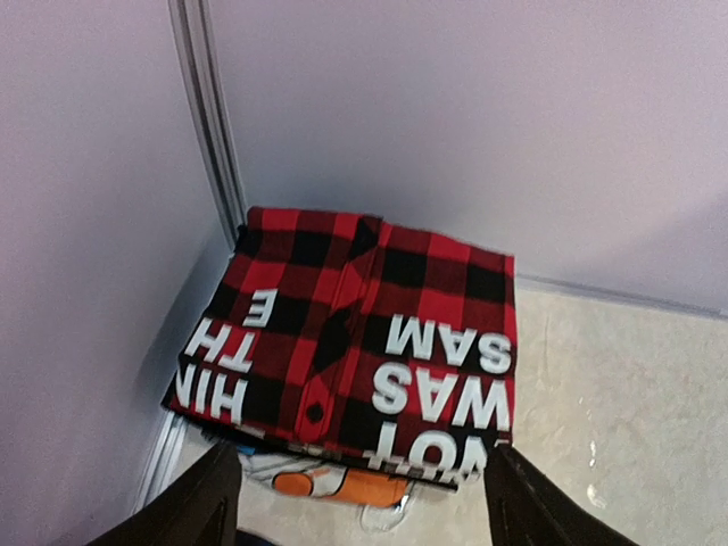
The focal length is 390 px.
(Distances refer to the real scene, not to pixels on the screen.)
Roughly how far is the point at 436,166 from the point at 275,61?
21.9 centimetres

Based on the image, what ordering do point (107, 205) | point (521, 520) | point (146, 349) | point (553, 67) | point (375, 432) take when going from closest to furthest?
point (521, 520)
point (375, 432)
point (107, 205)
point (553, 67)
point (146, 349)

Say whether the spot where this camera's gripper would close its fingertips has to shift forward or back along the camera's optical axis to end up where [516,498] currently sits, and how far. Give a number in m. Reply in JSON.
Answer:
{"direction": "back", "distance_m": 0.022}

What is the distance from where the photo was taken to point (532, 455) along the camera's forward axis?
1.250 ft

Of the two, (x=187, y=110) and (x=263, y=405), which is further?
(x=187, y=110)

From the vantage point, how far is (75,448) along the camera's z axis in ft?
0.859

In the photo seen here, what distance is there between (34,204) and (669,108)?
59.2 centimetres

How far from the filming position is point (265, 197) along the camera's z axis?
53.1 centimetres

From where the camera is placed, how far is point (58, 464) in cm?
23.6

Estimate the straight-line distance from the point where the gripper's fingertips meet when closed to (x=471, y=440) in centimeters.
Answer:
19.3

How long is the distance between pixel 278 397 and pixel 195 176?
307mm

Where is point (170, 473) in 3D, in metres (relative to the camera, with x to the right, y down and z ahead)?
(-0.213, 0.230, 0.353)

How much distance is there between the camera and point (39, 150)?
7.86 inches

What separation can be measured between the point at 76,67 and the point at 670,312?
826 mm

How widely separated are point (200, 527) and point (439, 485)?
32.6 centimetres

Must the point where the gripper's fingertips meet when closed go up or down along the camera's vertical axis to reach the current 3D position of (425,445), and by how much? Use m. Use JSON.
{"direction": "down", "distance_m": 0.075}

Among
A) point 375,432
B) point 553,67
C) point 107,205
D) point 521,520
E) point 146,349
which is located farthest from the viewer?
point 146,349

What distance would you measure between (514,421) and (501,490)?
0.381 metres

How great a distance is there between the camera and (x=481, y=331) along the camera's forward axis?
0.311m

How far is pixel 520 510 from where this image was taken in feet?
0.226

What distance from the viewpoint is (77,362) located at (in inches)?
10.65

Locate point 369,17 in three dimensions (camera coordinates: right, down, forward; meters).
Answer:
(0.007, -0.239, 0.318)

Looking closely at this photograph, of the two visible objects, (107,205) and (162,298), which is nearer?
(107,205)

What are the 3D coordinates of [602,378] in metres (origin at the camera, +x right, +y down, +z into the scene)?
(0.325, 0.150, 0.439)

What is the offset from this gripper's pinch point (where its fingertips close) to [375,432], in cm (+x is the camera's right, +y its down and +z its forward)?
(1.0, 6.6, 16.8)

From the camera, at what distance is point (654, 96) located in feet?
0.991

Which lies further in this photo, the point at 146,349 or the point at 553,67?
the point at 146,349
